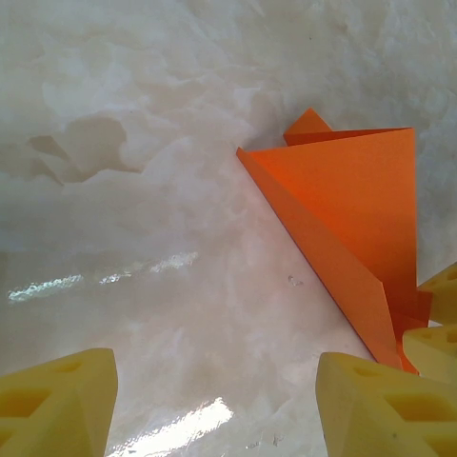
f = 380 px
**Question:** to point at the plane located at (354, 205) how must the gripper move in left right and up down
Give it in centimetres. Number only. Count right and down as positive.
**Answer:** (6.8, -0.2)

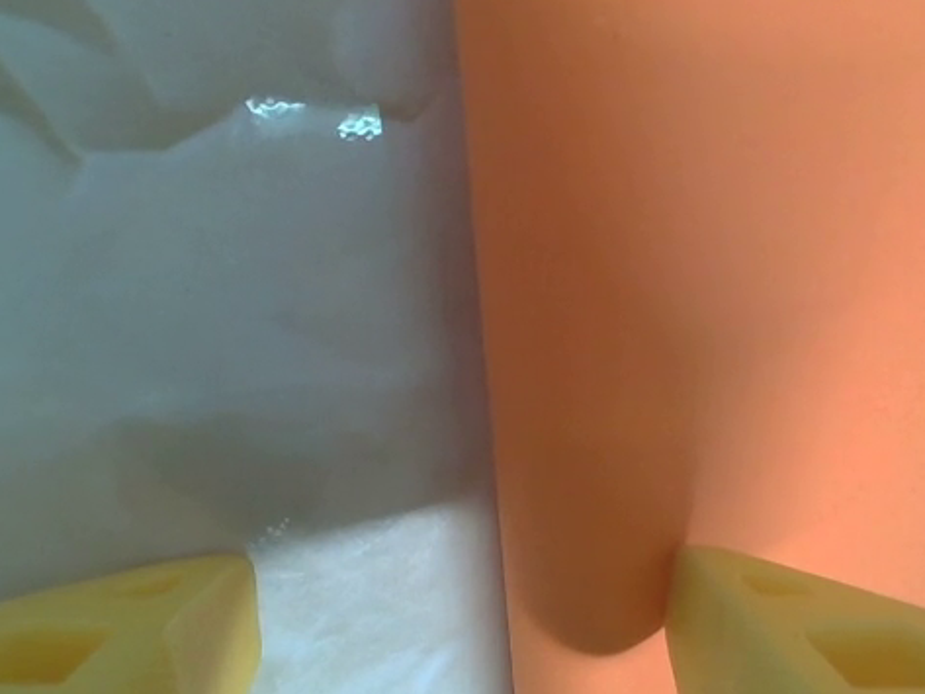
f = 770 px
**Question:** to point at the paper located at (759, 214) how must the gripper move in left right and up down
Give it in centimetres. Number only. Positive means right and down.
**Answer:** (3.2, -4.4)

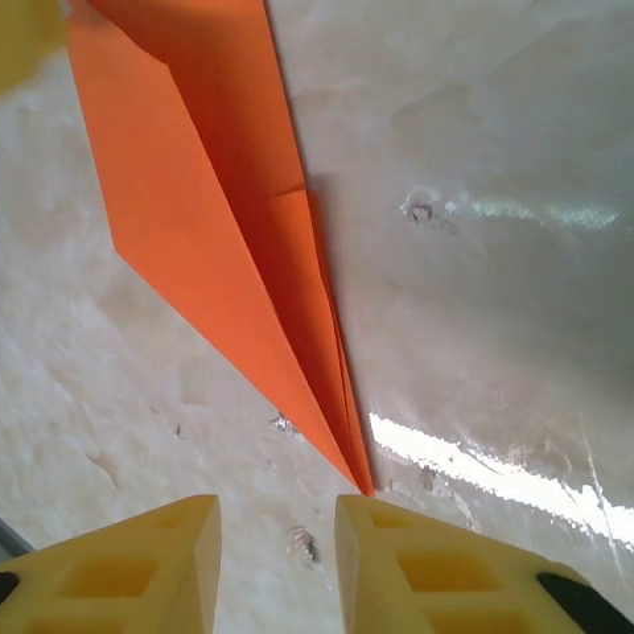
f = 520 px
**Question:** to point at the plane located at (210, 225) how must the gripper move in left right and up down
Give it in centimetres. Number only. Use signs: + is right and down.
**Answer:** (-2.2, -2.6)

